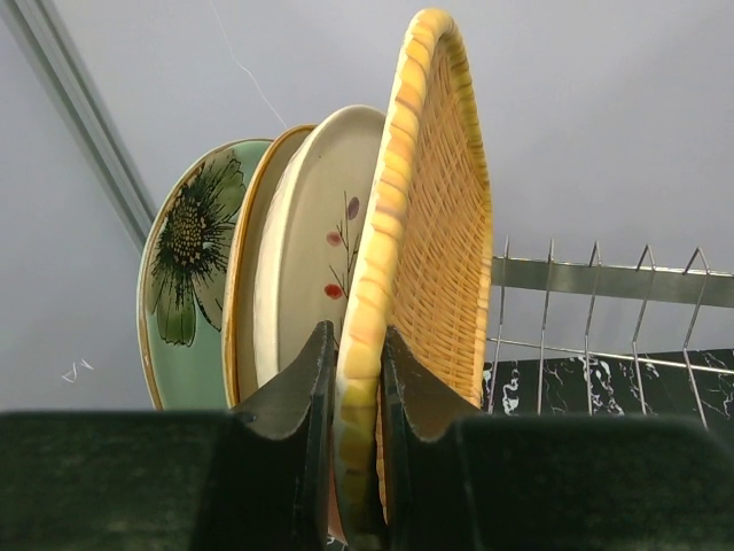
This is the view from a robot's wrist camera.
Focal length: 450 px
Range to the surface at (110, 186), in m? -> 0.50 m from the camera.
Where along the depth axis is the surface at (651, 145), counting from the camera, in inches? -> That's 18 in.
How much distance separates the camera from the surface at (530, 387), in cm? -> The surface at (530, 387) sits about 67 cm away.
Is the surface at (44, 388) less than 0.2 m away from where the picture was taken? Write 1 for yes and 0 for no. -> 0
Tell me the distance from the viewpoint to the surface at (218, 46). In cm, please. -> That's 42 cm.
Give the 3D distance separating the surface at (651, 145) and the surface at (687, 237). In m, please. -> That's roughly 0.15 m.
